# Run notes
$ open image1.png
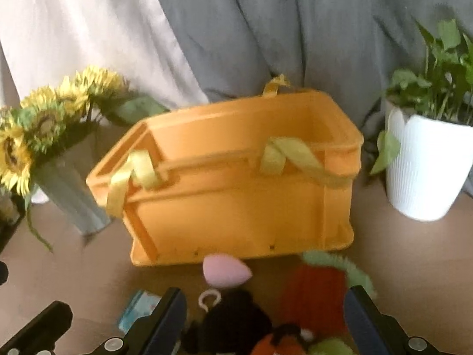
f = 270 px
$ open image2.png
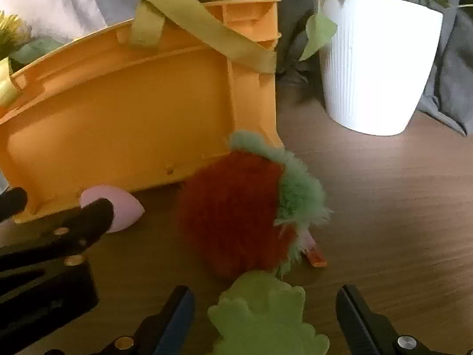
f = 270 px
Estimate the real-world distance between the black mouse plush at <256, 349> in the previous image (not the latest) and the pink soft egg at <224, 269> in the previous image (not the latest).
120 mm
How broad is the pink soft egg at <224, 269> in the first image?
52 mm
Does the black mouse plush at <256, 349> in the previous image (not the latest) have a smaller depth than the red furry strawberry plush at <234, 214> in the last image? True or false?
false
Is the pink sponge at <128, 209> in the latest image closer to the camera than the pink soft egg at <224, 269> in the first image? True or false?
true
